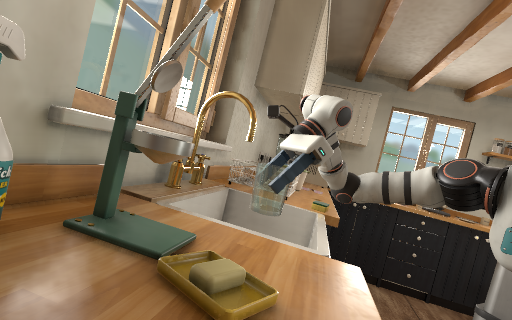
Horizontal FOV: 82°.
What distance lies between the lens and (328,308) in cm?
40.6

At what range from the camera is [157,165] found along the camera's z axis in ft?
3.06

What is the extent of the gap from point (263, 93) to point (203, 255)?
1.60m

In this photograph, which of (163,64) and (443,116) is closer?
(163,64)

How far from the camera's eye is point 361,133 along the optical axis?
11.568ft

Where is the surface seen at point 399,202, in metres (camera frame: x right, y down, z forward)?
(0.353, 0.105, 0.720)

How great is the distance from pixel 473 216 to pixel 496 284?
349.9 cm

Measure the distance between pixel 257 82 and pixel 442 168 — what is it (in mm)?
1270

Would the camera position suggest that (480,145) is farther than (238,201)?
Yes

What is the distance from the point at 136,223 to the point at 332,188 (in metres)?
0.49

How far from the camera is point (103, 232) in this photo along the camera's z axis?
17.44 inches

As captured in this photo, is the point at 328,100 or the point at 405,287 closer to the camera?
the point at 328,100

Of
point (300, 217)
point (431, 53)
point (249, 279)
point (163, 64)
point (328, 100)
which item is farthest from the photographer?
point (431, 53)

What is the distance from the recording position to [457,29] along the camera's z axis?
235.5cm

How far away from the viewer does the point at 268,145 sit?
2724 mm

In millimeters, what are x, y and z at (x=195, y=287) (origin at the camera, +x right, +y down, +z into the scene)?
(-70, 147, 338)

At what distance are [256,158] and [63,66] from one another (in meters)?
1.86

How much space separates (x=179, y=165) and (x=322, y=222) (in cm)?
53.2

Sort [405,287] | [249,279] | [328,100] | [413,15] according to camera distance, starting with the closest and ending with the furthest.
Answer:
[249,279] < [328,100] < [413,15] < [405,287]

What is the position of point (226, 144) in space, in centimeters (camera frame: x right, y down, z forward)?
(-15.5, -8.2, 154.2)

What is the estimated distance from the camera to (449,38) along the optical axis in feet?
8.25

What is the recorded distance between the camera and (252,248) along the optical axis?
1.888 ft

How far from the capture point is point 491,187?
1.904 feet
